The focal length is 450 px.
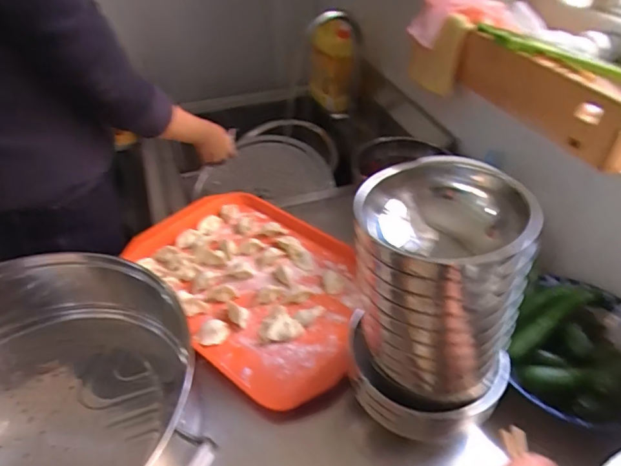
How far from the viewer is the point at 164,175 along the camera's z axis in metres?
1.153

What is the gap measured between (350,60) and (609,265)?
30.53 inches

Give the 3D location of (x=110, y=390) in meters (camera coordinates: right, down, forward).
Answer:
(-0.262, 0.207, 0.595)

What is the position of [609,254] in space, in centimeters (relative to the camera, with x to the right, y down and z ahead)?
(40.6, 2.9, 61.5)

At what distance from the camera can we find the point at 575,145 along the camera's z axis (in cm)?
62.4

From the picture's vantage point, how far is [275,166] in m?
1.159

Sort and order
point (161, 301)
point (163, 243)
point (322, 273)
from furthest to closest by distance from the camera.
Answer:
1. point (163, 243)
2. point (322, 273)
3. point (161, 301)

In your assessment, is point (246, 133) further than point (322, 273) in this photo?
Yes

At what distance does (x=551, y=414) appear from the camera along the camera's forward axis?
1.638 ft

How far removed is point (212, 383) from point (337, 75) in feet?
2.891

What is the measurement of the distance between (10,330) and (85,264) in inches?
6.47

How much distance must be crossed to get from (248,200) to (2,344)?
0.449 meters

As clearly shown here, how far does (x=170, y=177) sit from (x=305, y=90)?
0.508 m

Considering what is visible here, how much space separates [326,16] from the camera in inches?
37.97

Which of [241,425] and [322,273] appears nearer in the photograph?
[241,425]

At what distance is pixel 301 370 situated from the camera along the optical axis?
0.608 metres

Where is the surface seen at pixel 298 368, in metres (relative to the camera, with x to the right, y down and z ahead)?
(-0.016, 0.183, 0.612)

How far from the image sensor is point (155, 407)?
573 mm

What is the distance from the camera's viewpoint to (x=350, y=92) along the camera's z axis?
1221mm

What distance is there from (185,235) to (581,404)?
618mm

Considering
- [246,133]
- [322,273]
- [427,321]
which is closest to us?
[427,321]

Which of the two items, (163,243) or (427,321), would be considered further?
(163,243)

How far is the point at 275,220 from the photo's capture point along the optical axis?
0.854m
